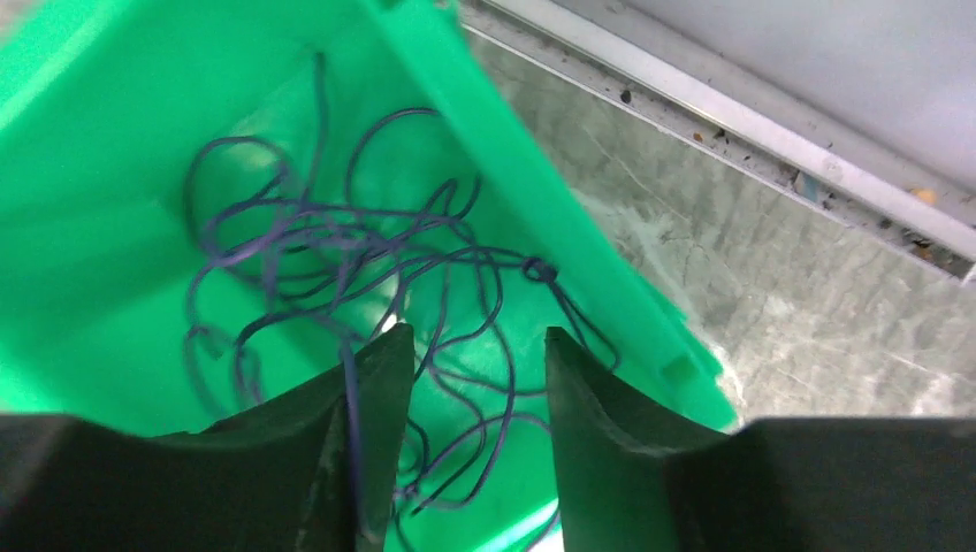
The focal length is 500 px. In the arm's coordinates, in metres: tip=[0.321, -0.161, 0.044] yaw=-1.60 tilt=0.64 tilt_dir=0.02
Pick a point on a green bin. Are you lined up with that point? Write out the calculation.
Green bin: pixel (103, 173)
Spot straight below the gripper: (484, 308)
Error right in the image ≈ -0.092 m
Error up in the image ≈ 0.048 m
Image right, in the arm's axes = (cos(yaw), sin(yaw)) = (cos(-1.60), sin(-1.60)) = (-0.029, -1.000)
Image up, in the arm's axes = (-sin(yaw), cos(yaw)) = (1.000, -0.029)
Move = error right × image right + error up × image up = -0.092 × (-0.029, -1.000) + 0.048 × (1.000, -0.029) = (0.051, 0.091) m
Goal = tip + move = (0.321, -0.161) + (0.051, 0.091) = (0.372, -0.070) m
Length of the move = √(0.051² + 0.091²) = 0.104 m
Lined up (within 0.02 m)? 0.104 ≥ 0.02, so no
